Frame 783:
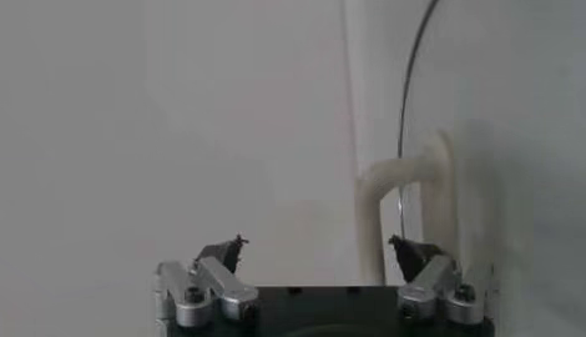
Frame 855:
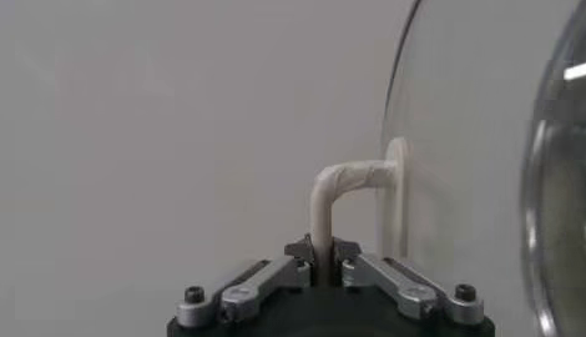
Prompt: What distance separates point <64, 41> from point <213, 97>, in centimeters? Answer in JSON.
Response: {"value_cm": 20.6}

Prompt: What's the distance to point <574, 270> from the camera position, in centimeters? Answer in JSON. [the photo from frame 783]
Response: {"value_cm": 15.5}

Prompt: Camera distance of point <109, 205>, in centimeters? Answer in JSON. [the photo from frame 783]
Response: {"value_cm": 51.1}

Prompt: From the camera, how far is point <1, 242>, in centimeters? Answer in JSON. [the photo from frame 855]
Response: {"value_cm": 51.2}

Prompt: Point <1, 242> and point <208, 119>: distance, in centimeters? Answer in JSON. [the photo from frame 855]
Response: {"value_cm": 30.1}

